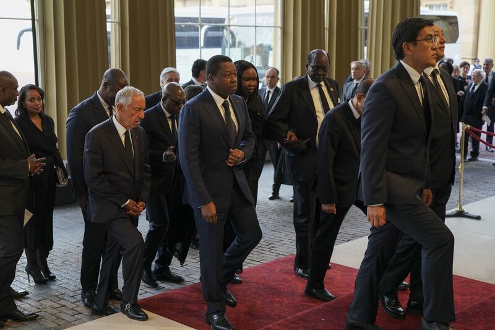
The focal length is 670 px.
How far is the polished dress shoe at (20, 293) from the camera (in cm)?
536.3
